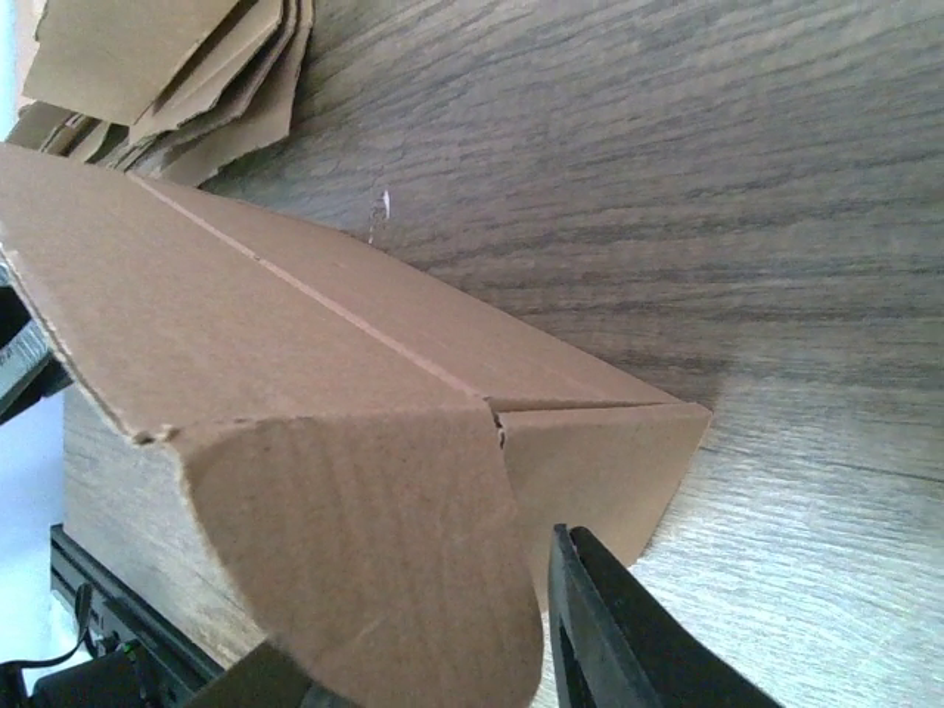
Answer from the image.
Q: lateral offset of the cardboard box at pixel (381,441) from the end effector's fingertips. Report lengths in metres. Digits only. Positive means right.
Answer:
-0.011
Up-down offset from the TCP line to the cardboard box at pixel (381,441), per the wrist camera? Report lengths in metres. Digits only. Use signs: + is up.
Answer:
+0.035
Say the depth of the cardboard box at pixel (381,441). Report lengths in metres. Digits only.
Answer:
0.065
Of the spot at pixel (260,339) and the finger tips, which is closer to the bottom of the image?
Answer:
the finger tips
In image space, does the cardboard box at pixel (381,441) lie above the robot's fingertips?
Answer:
yes
